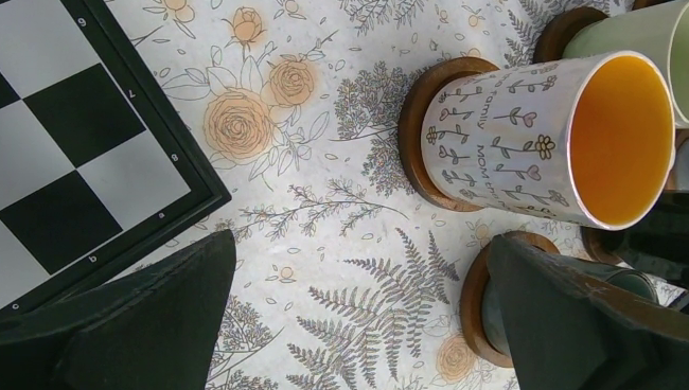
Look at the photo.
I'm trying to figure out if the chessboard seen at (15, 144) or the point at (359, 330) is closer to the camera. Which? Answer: chessboard seen at (15, 144)
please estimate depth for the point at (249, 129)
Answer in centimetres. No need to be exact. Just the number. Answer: 26
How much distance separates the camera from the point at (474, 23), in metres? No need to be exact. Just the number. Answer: 0.32
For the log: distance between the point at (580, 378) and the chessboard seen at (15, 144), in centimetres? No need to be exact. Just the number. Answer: 23
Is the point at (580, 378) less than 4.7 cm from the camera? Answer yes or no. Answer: No
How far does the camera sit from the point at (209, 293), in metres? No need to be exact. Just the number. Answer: 0.13
